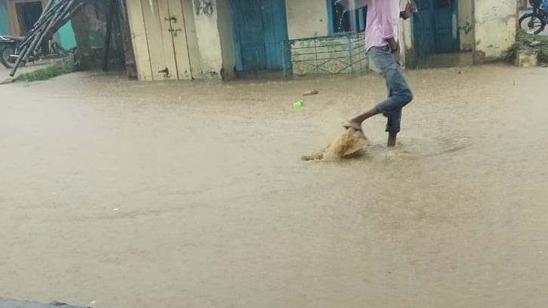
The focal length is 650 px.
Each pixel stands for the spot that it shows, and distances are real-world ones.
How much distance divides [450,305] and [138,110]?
799 centimetres

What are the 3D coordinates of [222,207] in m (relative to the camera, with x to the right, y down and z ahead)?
(-0.38, 0.39, 4.79)

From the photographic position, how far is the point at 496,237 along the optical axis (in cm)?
373

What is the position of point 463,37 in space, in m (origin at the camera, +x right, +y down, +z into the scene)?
(3.92, -2.41, 13.38)

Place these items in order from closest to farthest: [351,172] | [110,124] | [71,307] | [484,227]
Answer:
[71,307]
[484,227]
[351,172]
[110,124]

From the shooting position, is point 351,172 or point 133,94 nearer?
point 351,172

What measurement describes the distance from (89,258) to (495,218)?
2.53 meters

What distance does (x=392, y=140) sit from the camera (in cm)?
607

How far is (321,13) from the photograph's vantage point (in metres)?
13.4

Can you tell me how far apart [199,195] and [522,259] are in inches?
102

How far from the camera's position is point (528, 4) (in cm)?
2821

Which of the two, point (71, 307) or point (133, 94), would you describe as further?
point (133, 94)

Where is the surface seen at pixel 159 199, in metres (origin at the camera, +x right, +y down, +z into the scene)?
(-0.89, 0.35, 5.13)

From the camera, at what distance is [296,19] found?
44.9 ft

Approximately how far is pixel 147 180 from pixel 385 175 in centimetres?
206

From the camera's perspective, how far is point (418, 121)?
7.34 m

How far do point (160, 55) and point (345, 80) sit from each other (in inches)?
182

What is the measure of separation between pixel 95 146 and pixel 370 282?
4.95 meters

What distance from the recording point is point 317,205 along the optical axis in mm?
4656

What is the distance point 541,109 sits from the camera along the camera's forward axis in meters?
7.33

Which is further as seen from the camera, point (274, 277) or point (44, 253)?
point (44, 253)

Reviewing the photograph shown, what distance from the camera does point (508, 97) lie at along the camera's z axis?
8.43 meters

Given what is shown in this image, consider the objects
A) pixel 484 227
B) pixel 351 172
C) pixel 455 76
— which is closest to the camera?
pixel 484 227
